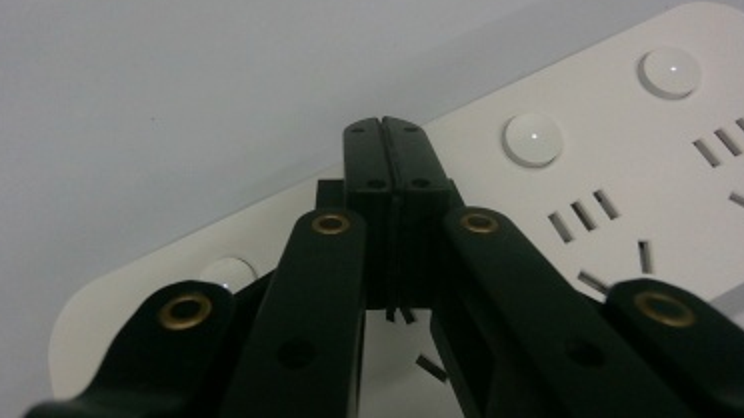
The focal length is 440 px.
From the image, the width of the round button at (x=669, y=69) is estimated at 0.016 meters.
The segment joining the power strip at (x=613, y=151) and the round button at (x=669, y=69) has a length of 0.029 meters.
